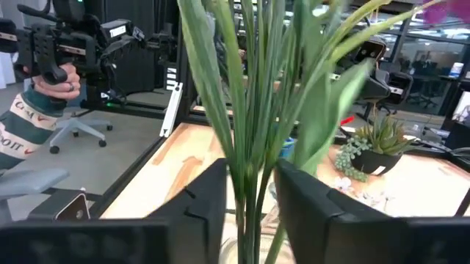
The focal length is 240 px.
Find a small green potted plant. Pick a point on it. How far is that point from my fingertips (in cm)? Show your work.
Where the fingertips would meet: at (257, 171), depth ≈ 10.9 cm
Small green potted plant: at (369, 156), depth ≈ 46.8 cm
Forward = object depth − fingertip depth = 46.8 − 10.9 = 35.9 cm
Right of the fingertips ≈ 25.5 cm
Down from the fingertips ≈ 3.3 cm
Straight-line distance = √(forward² + right² + down²) = √(35.9² + 25.5² + 3.3²) = 44.2 cm
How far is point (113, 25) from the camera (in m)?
0.670
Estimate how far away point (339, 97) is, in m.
0.125
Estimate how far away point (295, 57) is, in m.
0.115
